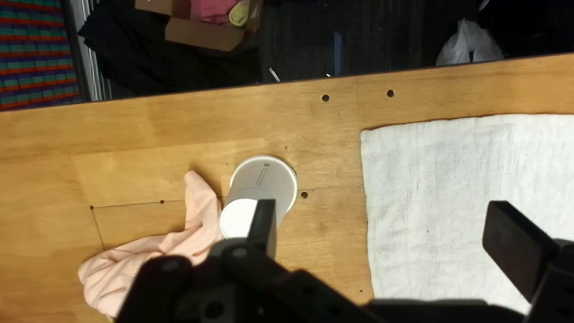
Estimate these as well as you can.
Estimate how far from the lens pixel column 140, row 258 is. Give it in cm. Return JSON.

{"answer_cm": 54.9}

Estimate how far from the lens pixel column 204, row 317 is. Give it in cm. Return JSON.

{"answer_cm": 11.4}

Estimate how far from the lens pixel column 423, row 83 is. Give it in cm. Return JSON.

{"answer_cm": 47.0}

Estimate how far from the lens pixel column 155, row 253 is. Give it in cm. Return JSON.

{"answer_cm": 55.4}

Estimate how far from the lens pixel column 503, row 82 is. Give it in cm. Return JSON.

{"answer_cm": 45.7}

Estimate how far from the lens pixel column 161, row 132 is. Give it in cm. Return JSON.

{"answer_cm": 53.4}

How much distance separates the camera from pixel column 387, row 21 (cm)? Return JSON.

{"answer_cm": 136.7}

